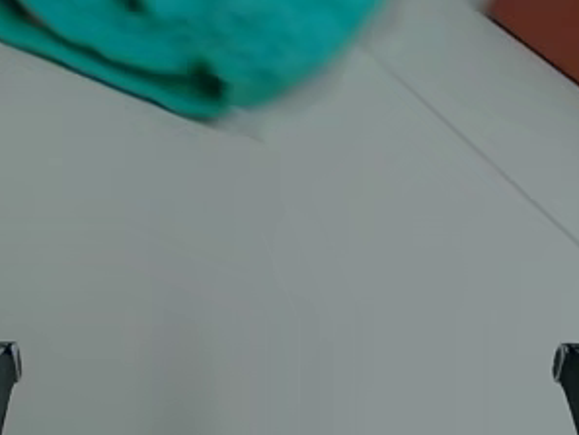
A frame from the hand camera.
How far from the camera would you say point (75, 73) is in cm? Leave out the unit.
32.3
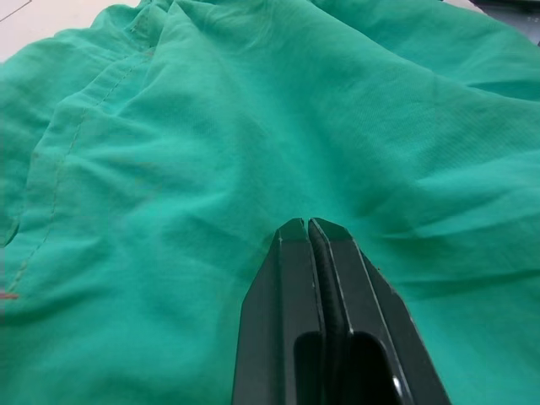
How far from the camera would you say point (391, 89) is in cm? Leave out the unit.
10.2
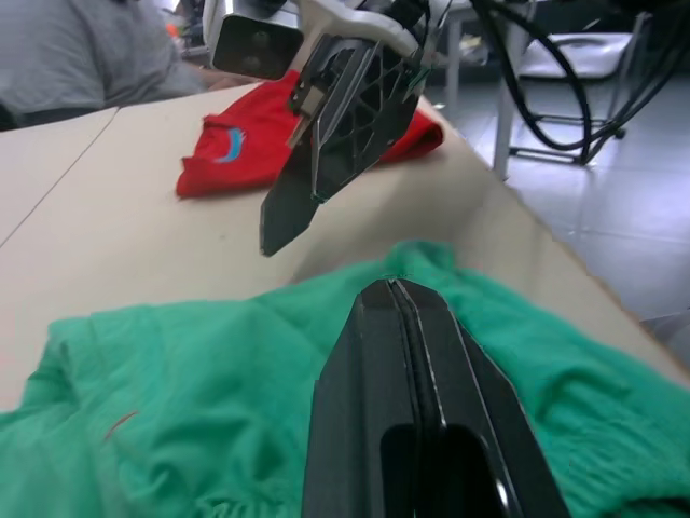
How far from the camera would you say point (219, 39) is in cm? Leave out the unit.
19.4
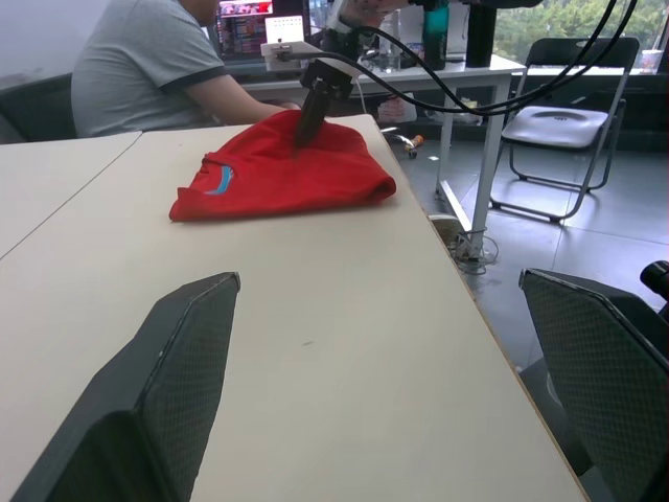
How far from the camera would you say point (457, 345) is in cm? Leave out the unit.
24.6
